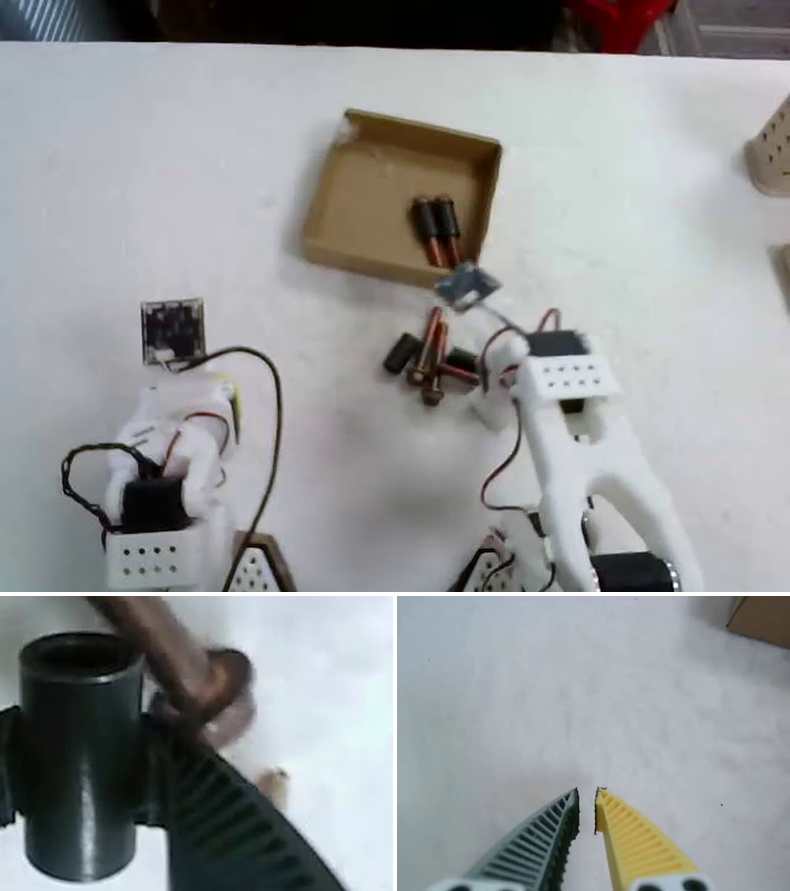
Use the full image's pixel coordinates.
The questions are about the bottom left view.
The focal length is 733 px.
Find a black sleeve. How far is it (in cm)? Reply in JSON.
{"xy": [80, 753], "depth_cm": 11.5}
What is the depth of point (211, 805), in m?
0.108
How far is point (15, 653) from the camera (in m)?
0.133
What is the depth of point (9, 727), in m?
0.125
